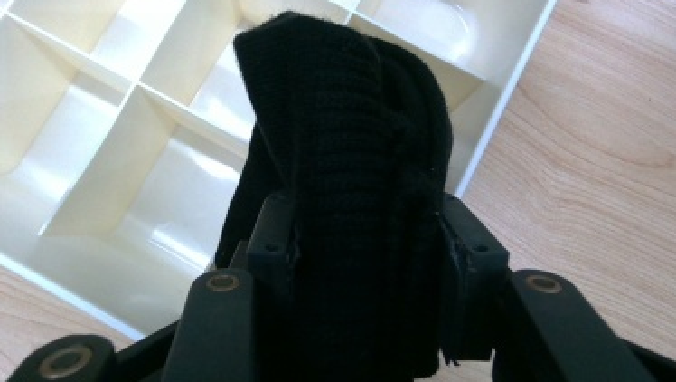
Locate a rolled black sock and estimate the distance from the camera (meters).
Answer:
[346, 158], 0.074 meters

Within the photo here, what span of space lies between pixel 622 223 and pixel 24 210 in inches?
10.72

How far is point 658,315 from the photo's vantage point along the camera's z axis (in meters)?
0.192

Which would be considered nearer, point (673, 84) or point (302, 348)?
point (302, 348)

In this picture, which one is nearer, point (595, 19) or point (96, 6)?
point (96, 6)

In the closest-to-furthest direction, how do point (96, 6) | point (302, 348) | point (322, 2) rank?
point (302, 348) → point (322, 2) → point (96, 6)

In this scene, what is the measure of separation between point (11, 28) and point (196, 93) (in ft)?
0.239

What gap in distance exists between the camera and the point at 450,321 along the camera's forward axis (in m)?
0.076

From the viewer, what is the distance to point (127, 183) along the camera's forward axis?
0.170 m

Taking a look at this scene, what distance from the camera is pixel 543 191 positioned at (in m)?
0.197

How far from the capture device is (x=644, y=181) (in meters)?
0.201

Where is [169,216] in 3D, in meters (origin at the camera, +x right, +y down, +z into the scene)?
(-0.080, 0.012, 0.182)

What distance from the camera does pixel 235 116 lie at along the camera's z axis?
7.50 inches

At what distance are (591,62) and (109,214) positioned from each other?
247 mm

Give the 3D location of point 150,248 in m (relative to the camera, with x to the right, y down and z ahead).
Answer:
(-0.087, 0.027, 0.180)

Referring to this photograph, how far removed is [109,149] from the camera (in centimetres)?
14.3

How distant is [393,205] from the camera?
78 millimetres

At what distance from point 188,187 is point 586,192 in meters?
0.195
